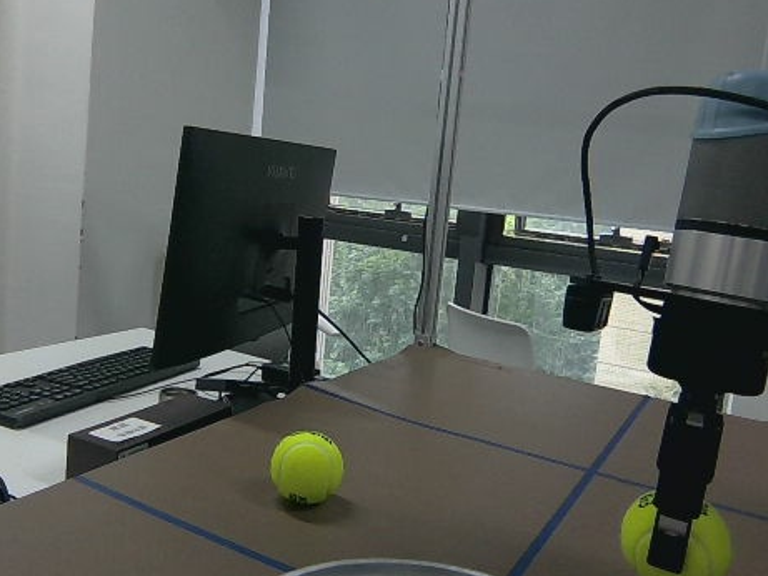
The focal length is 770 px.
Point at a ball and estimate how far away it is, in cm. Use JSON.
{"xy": [305, 460], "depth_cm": 70.9}
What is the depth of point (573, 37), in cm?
235.4
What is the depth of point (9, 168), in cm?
230.3
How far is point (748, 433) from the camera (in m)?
1.063
